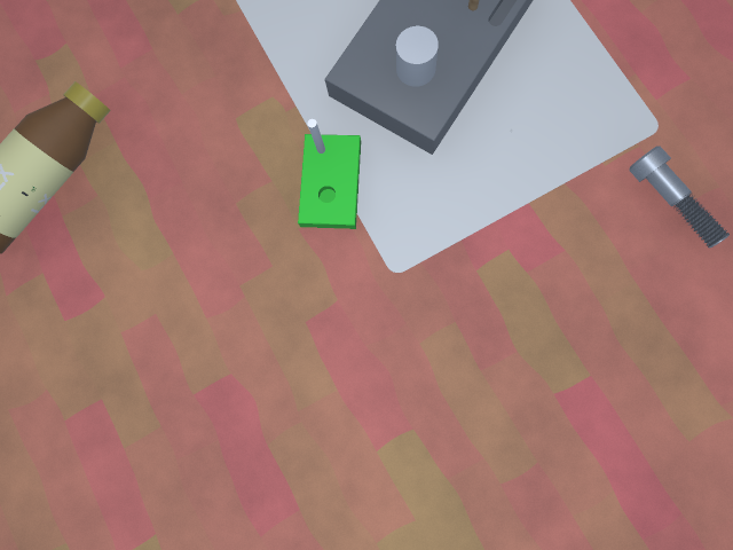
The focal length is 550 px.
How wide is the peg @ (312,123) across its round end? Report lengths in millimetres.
6
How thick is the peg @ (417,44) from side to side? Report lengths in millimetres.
28
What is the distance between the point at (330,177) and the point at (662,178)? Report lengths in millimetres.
231
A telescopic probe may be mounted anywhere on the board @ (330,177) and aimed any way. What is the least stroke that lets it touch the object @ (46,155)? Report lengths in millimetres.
149
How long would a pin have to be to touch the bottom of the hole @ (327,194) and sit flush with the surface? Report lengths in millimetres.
7
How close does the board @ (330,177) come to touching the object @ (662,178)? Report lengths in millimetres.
193
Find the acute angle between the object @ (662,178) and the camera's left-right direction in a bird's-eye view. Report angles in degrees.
54
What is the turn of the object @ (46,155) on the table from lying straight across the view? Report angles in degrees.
52
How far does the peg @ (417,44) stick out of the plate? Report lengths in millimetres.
29
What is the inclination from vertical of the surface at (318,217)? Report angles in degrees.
88
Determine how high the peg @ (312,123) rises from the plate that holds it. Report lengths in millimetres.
43
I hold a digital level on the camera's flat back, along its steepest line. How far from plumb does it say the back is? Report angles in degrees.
79
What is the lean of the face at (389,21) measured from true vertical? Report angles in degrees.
90
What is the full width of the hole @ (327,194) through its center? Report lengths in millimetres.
13
